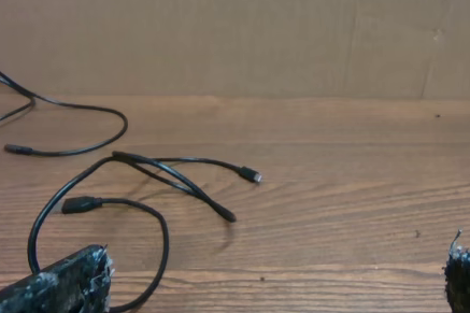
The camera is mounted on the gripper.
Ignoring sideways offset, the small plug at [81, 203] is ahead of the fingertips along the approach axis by 216 mm.
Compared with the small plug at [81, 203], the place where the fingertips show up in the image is lower.
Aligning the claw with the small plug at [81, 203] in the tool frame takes 204 mm left and 136 mm down.
